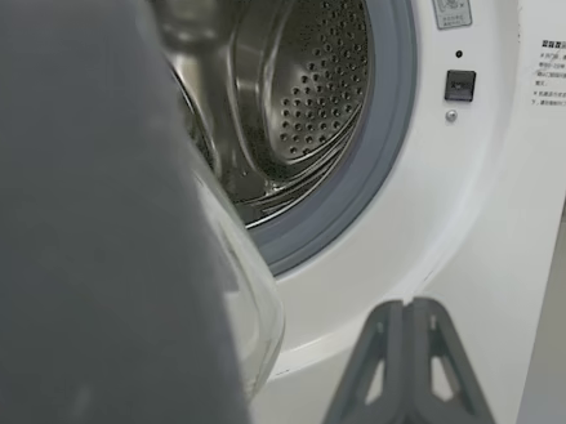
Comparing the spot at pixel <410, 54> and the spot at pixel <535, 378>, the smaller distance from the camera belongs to the spot at pixel <410, 54>.
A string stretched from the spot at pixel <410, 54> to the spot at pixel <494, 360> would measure 27 cm.
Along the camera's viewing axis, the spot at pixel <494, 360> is 52 cm out.
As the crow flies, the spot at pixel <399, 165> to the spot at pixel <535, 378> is 53 cm.
